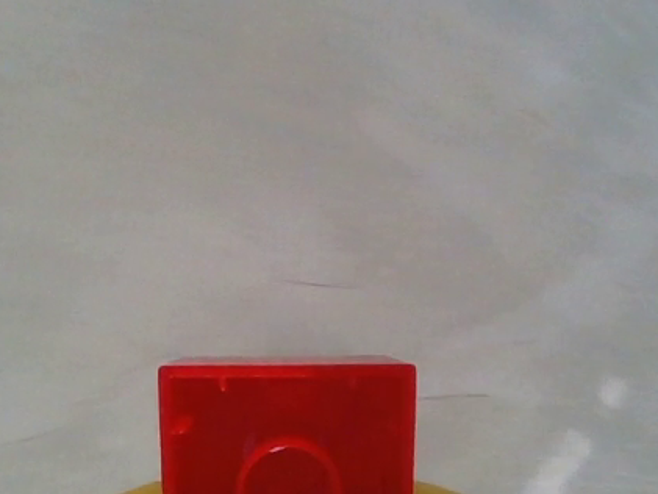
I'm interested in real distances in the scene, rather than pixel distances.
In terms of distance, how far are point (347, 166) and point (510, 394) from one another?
70 millimetres

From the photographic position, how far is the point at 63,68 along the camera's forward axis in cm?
16.3

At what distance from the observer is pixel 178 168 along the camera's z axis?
15.9 centimetres

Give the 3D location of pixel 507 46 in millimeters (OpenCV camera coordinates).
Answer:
(48, -54, 173)

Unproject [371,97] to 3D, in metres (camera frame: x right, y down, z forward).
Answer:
(0.011, -0.039, 0.167)

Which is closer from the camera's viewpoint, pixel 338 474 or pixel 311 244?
pixel 338 474

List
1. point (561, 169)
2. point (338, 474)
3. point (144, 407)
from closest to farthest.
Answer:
point (338, 474) < point (144, 407) < point (561, 169)

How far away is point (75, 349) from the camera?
0.484ft

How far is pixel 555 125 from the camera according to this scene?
16.8cm

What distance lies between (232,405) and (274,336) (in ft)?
0.277

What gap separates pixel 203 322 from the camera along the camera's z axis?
151mm

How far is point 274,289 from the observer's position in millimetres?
154

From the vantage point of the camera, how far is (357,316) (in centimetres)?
15.4

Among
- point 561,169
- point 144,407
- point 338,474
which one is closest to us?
point 338,474

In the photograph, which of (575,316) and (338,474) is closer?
(338,474)

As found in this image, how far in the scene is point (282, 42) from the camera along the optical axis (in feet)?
0.554

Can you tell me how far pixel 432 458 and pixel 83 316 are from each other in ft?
0.305

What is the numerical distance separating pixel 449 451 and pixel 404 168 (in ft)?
0.237

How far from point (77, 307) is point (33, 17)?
0.268 ft

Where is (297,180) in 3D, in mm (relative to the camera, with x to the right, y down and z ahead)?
(-8, -17, 161)

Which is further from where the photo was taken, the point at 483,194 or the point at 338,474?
the point at 483,194

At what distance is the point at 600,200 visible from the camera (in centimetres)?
16.5

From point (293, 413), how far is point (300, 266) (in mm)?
89
